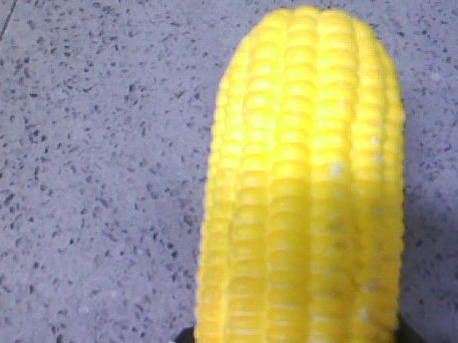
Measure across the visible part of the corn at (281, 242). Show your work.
True size ≈ 4.1 cm
Endpoints: (202, 239), (402, 247)
Size in pixels = sqrt((402 - 202)^2 + (247 - 239)^2) = 200 px
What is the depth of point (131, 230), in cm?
14.3
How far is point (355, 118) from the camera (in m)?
0.099
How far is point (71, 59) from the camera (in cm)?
16.1
